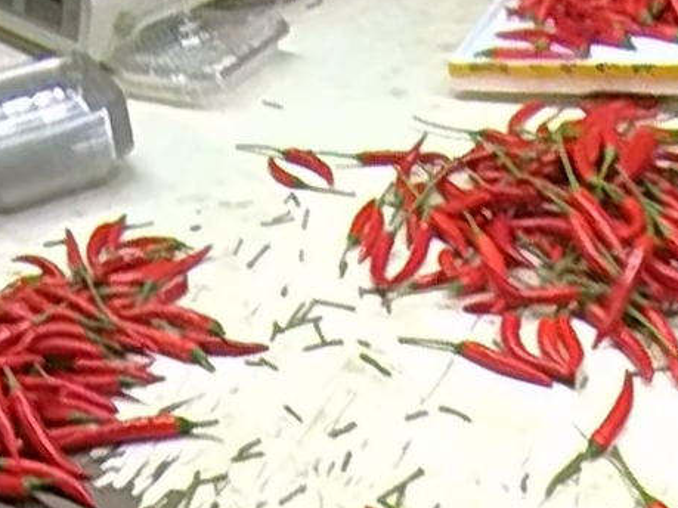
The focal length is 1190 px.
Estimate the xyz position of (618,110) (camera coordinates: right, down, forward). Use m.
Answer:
(0.226, -0.116, 0.977)

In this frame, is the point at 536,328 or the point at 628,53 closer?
the point at 536,328

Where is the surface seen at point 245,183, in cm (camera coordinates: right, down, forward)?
(-7.2, -5.4, 91.3)

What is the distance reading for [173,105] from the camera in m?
1.09

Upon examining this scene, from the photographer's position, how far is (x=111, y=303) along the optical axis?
768 mm

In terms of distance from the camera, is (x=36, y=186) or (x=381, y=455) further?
(x=36, y=186)

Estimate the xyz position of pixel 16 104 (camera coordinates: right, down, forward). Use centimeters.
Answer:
(-27.6, -12.9, 101.0)

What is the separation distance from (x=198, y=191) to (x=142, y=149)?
92 mm

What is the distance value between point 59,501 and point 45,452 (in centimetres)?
4.4

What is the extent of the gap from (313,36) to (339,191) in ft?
1.07

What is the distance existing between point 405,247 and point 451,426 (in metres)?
0.18

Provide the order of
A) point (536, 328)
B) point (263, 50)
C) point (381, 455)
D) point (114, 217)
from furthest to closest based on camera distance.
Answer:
point (263, 50) > point (114, 217) > point (536, 328) > point (381, 455)

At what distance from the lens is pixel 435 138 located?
0.94 meters

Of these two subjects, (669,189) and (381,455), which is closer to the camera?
(381,455)

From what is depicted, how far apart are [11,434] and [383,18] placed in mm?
690

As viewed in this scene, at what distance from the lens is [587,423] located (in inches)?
25.43

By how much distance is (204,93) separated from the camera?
1079 millimetres

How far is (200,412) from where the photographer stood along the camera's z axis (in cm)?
68.2

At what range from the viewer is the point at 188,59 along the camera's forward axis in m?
1.17

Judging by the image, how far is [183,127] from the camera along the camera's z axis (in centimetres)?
102.6

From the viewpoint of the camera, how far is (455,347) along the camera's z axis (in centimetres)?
71.5

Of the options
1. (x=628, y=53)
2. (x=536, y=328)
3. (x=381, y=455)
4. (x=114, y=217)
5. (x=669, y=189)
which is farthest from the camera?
(x=628, y=53)

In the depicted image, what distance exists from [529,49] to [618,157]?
248 mm
